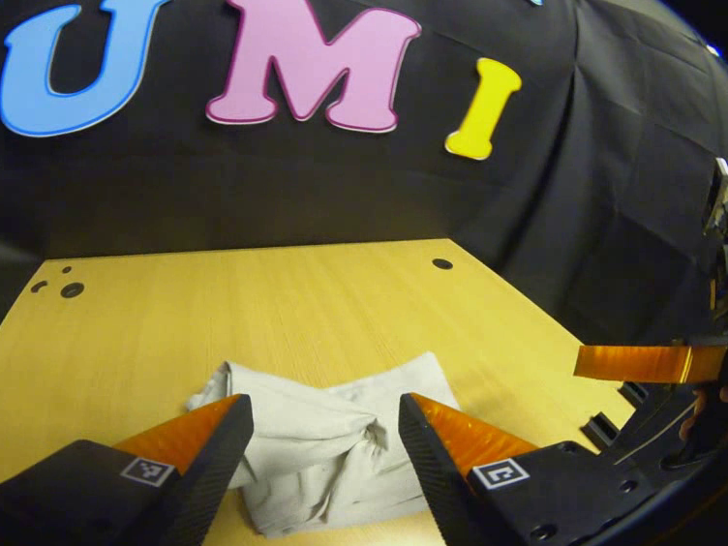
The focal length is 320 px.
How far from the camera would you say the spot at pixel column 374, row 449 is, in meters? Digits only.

0.289

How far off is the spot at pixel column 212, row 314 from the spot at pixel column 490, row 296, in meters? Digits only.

0.578

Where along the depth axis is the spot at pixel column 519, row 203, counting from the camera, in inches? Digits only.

32.8

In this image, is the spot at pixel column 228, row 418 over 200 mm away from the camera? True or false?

False

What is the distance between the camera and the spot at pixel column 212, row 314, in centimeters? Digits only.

46.1

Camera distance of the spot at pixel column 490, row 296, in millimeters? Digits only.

671

